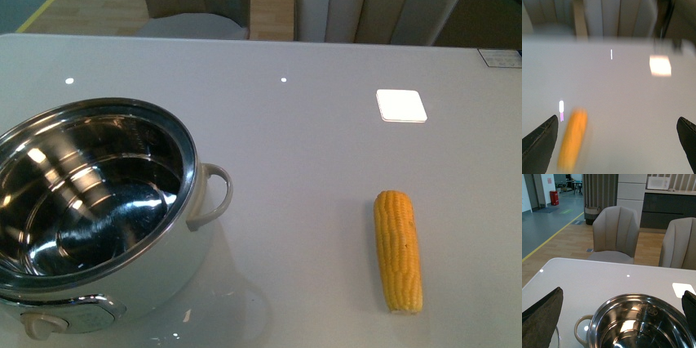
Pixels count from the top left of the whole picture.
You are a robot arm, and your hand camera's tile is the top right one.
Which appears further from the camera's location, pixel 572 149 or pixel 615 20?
pixel 615 20

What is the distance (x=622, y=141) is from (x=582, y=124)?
0.391 ft

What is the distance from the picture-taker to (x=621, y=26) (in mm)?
985

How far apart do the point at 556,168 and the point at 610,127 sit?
17.3 cm

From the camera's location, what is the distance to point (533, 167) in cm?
7.1

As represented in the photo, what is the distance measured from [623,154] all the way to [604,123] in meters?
0.10

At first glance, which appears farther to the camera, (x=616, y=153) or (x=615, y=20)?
(x=615, y=20)

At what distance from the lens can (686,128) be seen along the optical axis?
0.09 meters

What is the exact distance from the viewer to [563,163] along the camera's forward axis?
1.025 feet

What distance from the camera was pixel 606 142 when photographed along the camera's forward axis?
1.271 ft

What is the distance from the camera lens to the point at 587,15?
35.81 inches

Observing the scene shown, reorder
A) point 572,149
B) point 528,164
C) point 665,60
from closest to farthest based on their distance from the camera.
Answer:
point 528,164 < point 572,149 < point 665,60

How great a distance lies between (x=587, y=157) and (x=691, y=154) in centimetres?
32.2

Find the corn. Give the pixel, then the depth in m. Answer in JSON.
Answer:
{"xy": [573, 139], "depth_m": 0.338}

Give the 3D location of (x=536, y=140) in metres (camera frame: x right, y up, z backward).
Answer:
(-0.038, -0.028, -0.072)

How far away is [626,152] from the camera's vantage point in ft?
1.22

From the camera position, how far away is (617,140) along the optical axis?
1.285 ft

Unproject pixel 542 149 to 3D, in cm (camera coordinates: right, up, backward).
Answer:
(-3.7, -3.5, -7.8)
